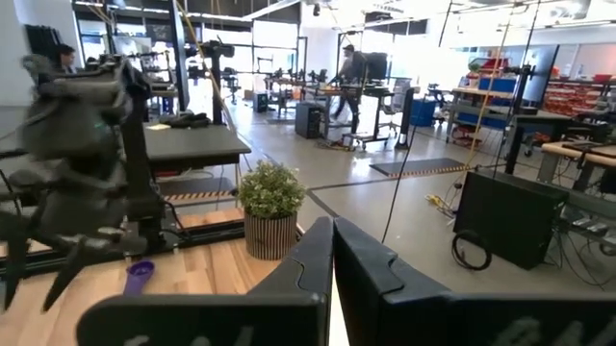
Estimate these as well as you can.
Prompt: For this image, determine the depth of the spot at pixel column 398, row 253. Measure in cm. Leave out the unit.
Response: 237.2

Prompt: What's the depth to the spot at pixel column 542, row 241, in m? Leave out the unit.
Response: 2.128

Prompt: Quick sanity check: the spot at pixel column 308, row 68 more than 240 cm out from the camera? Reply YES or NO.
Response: YES.

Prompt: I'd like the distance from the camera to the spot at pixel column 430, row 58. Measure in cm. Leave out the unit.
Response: 521.8

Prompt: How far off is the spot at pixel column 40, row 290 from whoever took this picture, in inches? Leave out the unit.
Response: 25.0

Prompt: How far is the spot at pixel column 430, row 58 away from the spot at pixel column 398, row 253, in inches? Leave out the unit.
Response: 160.5

